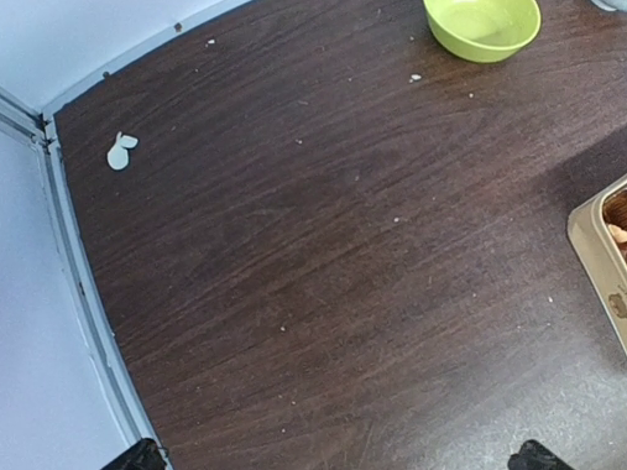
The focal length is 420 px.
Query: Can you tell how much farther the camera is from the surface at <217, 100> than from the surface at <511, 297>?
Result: roughly 0.066 meters
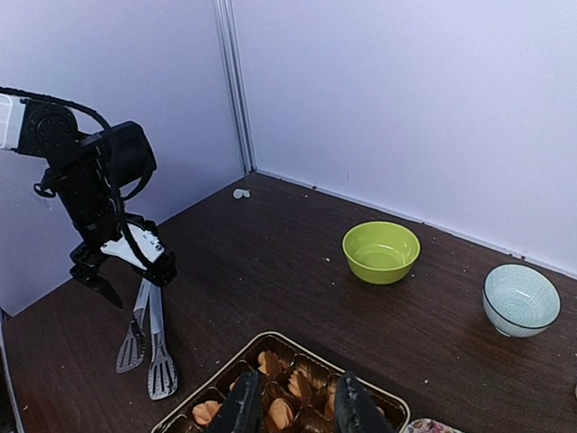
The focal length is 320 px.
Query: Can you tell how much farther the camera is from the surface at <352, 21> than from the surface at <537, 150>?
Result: roughly 0.111 meters
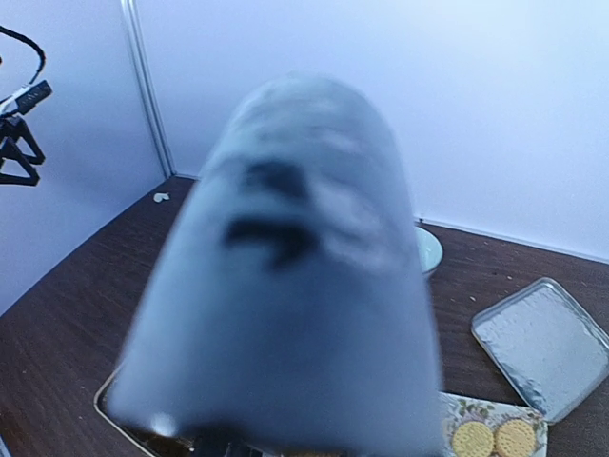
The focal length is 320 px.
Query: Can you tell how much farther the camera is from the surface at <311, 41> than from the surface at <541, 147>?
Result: roughly 0.085 meters
